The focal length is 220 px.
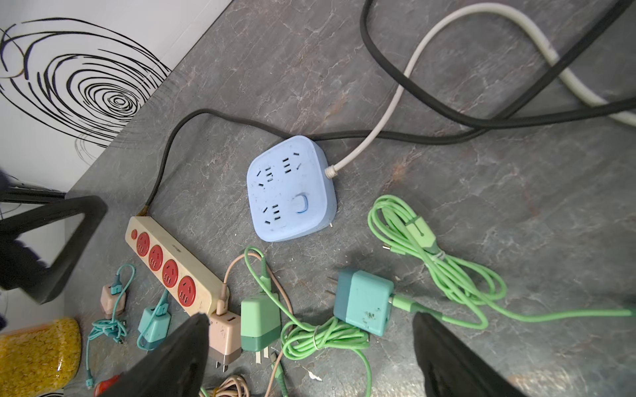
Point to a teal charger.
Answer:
(365, 306)

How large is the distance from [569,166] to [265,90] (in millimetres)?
314

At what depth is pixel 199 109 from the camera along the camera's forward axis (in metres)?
0.36

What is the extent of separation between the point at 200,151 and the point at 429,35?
343 mm

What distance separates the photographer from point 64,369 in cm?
46.9

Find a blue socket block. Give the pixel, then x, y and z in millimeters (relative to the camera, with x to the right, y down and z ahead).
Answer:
[292,189], at (-19, -8, 235)

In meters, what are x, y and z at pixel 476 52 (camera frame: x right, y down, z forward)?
(0.144, -0.118, 0.194)

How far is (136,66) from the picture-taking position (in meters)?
0.46

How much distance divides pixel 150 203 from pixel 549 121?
547 millimetres

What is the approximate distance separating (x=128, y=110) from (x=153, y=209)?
28.1 cm

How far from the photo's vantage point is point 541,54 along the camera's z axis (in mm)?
172

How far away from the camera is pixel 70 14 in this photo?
14.22 inches

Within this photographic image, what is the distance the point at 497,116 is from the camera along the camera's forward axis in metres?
0.17

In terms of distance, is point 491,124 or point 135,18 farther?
point 135,18

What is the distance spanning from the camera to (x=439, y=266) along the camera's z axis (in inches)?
6.94

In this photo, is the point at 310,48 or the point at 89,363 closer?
the point at 310,48

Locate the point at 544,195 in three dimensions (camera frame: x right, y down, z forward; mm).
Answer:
(172, -1, 164)

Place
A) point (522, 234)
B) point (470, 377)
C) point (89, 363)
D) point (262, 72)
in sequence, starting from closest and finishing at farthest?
point (470, 377) → point (522, 234) → point (262, 72) → point (89, 363)

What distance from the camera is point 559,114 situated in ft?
0.50
